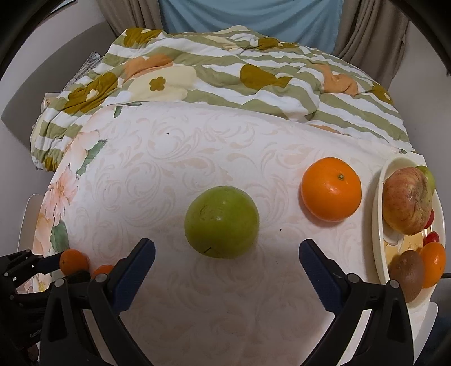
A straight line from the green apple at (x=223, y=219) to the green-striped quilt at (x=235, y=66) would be 601 millimetres long.
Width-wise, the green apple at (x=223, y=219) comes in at 51 millimetres.
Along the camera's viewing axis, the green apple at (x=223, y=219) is 105 millimetres out.
